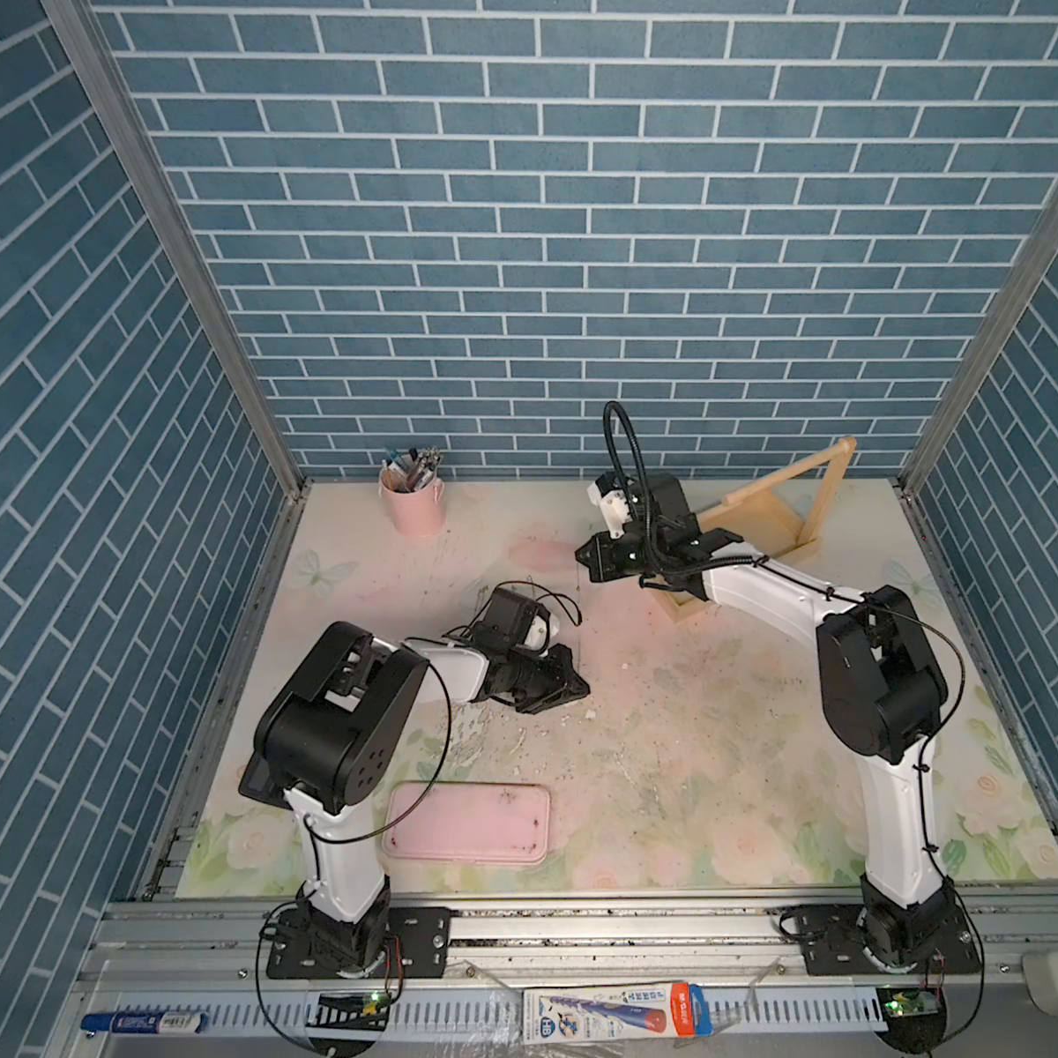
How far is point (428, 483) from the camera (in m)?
1.07
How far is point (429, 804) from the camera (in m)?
0.83
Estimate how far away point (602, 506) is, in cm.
89.4
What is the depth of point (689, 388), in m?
1.11
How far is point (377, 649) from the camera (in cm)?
57.1
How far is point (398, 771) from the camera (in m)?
0.89
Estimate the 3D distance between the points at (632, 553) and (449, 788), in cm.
38.7
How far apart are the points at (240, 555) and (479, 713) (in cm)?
50.0
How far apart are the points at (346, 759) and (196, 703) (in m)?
0.62
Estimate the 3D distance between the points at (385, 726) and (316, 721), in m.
0.06
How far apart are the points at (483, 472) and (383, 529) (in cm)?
22.3
